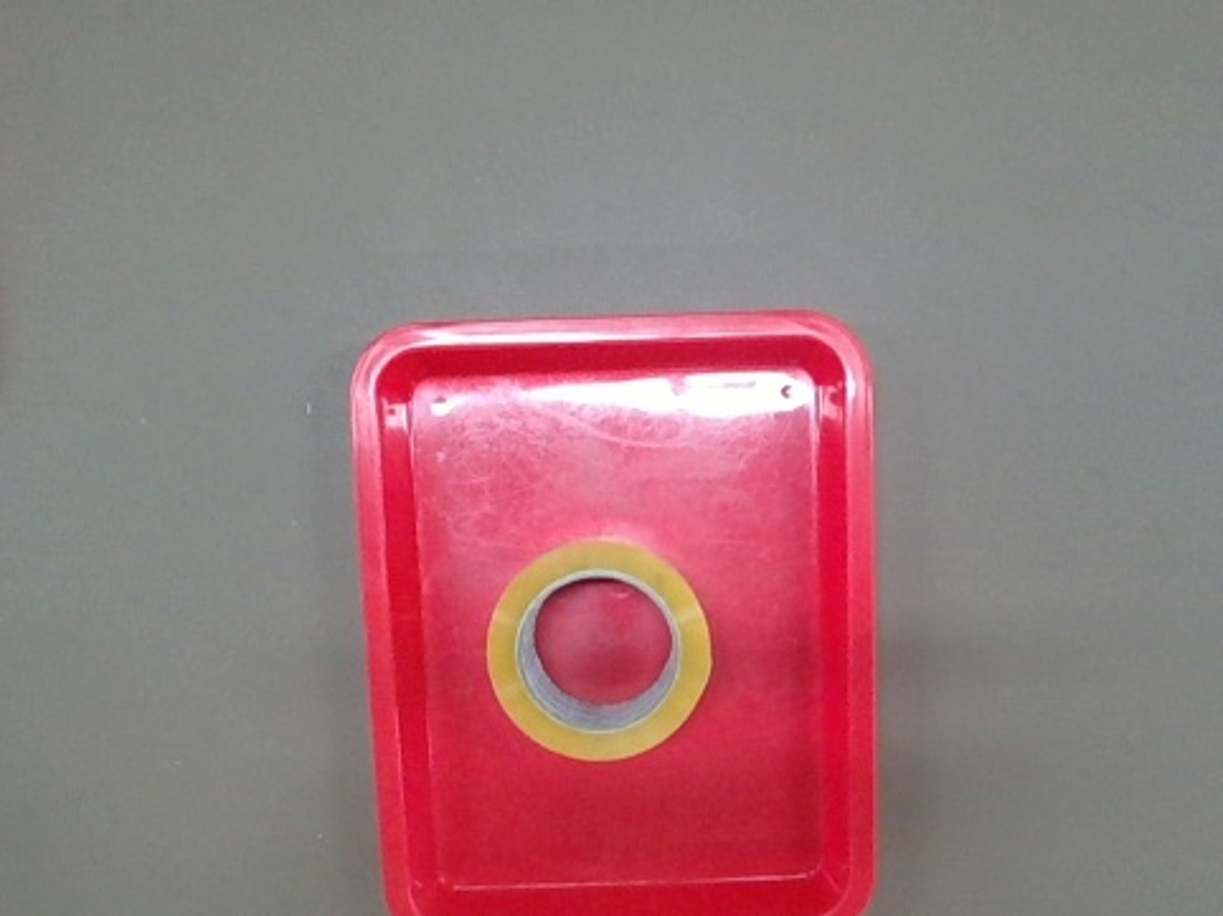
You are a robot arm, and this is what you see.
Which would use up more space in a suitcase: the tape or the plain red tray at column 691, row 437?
the plain red tray
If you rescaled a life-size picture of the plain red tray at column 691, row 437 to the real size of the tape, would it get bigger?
no
